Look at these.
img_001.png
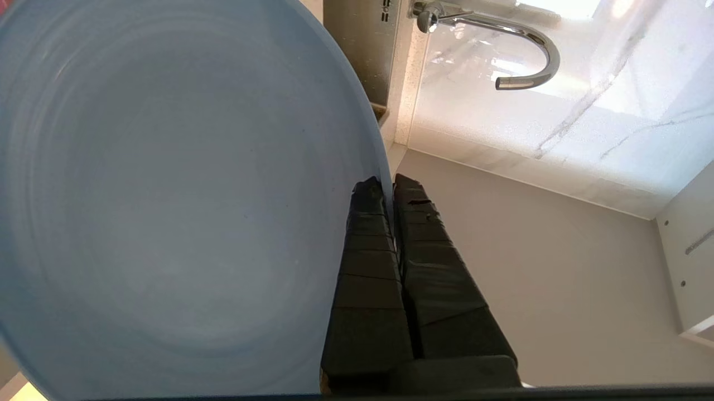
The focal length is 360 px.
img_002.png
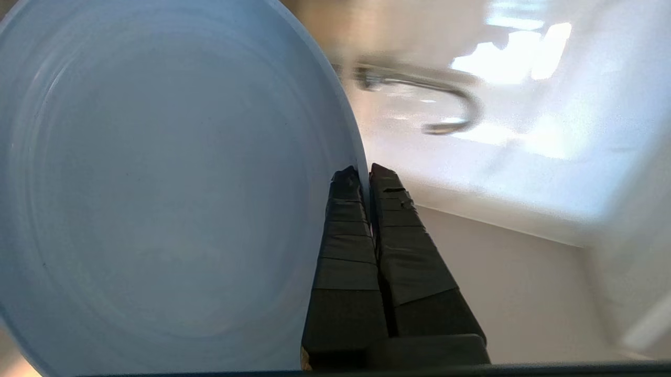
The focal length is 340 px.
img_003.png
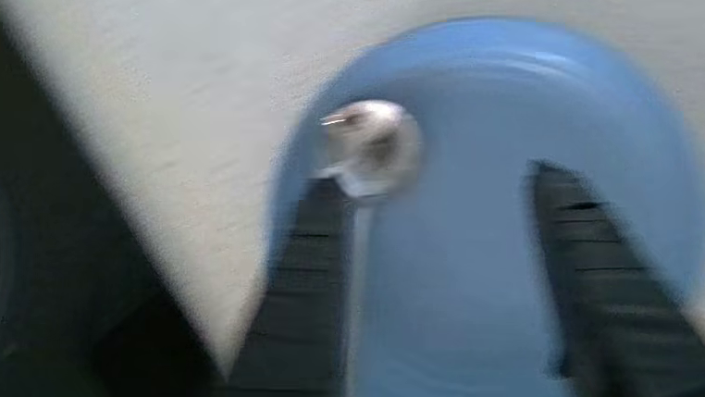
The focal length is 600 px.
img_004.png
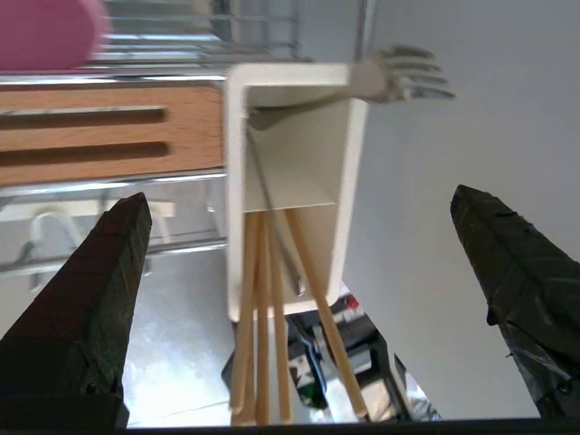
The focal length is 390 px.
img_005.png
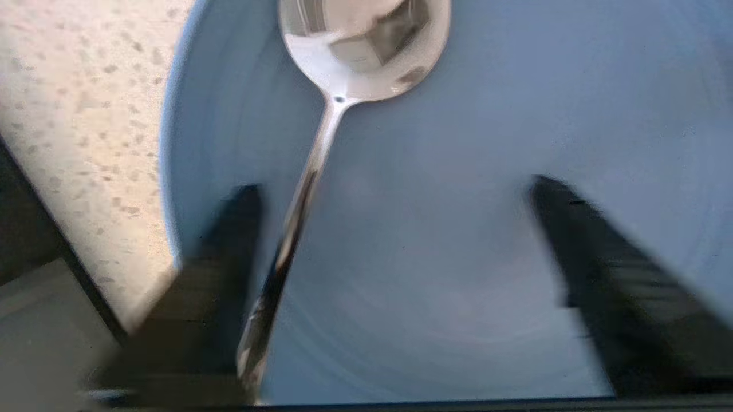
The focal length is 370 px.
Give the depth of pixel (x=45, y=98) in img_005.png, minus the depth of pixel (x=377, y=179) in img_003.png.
-17.5 cm.

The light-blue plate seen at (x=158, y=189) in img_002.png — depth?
14.6 cm.

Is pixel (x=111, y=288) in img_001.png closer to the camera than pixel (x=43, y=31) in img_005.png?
No.

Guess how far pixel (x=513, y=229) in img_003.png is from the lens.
28.0 cm.

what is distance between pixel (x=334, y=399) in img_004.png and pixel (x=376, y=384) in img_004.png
11.5 cm.

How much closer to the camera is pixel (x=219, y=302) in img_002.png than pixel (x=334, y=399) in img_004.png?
77.4 cm.

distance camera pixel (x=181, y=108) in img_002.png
13.8 cm.

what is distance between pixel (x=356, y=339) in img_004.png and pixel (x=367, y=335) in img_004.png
2.8 cm.

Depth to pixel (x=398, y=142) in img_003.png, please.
29.6 cm.

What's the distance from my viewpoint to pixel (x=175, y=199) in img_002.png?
14.7 cm.

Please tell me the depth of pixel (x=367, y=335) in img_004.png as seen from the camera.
89.0 cm.

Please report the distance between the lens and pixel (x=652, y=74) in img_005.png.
12.8 cm.

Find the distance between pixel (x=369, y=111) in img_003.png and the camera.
29.8 cm.

